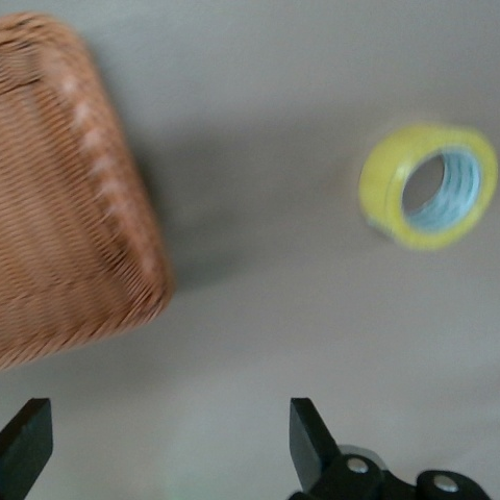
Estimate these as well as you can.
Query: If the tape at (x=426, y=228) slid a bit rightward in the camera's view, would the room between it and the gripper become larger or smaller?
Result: larger
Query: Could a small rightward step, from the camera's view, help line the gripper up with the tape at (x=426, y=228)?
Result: yes
